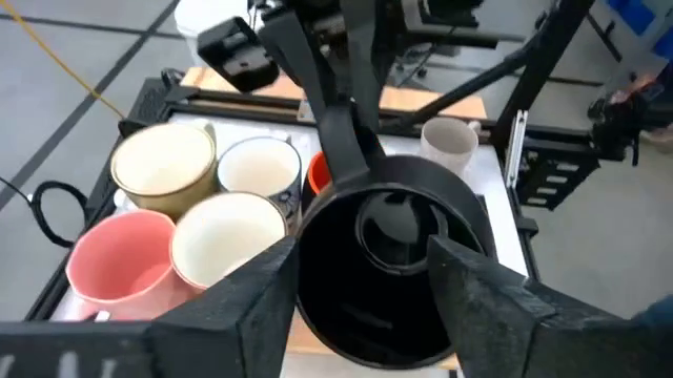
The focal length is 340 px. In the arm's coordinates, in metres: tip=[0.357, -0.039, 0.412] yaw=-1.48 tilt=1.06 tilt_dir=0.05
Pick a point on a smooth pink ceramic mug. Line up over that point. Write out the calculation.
Smooth pink ceramic mug: pixel (124, 279)
Where the gripper would land: (349, 332)
Error right in the image ≈ -0.206 m
Error up in the image ≈ 0.094 m
Image right, in the arm's axes = (cos(yaw), sin(yaw)) = (cos(-1.48), sin(-1.48)) = (0.091, -0.996)
Image up, in the arm's axes = (-sin(yaw), cos(yaw)) = (0.996, 0.091)
Move = error right · image right + error up · image up = -0.206 · (0.091, -0.996) + 0.094 · (0.996, 0.091) = (0.075, 0.214) m
Target = tip + move = (0.357, -0.039) + (0.075, 0.214) = (0.432, 0.175) m
Distance to move = √(0.075² + 0.214²) = 0.227 m
Lined up to begin with (within 0.02 m)? 0.227 ≥ 0.02, so no
